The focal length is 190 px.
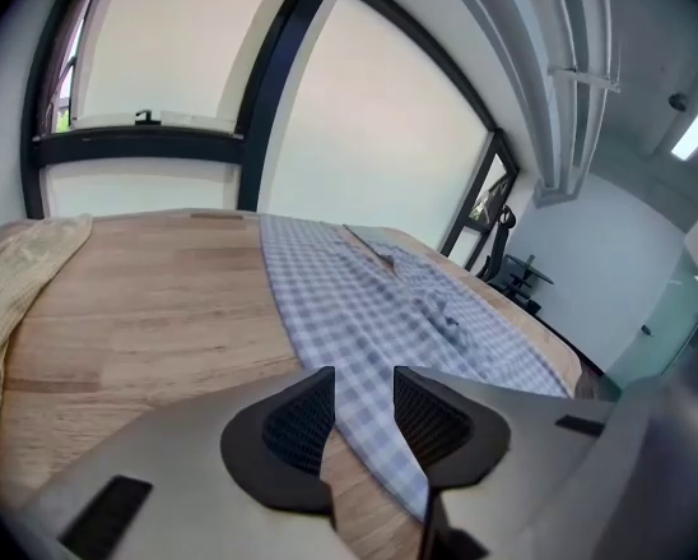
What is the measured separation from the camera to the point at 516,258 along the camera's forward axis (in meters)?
2.279

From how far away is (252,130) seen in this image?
522mm

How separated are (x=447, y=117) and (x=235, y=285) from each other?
1.537m

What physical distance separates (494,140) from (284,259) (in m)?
2.022

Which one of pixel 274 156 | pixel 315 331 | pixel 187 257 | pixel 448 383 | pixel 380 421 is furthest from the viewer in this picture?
pixel 274 156

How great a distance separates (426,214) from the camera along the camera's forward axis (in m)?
1.410

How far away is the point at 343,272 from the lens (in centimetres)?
33.8

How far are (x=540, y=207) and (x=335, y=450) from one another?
3742 mm

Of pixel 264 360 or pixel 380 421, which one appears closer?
pixel 380 421

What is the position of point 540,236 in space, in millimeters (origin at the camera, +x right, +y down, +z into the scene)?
(2879, -645, 2057)

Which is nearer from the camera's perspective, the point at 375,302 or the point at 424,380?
the point at 424,380

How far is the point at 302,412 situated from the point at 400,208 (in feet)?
4.374

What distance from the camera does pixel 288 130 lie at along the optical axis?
66.1 cm

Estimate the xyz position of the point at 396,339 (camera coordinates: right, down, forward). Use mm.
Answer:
(59, 75, 229)

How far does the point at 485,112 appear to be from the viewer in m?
0.982

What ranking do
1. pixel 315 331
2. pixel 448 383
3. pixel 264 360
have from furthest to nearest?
pixel 315 331, pixel 264 360, pixel 448 383

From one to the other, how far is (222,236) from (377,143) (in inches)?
36.69

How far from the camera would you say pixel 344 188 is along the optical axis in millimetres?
949

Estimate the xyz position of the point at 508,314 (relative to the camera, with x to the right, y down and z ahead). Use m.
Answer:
(0.404, 0.092, 0.392)

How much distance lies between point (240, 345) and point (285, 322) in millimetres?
55

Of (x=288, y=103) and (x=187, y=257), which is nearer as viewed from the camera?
(x=187, y=257)

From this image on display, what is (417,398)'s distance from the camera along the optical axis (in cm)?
8.8

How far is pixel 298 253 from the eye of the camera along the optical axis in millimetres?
351
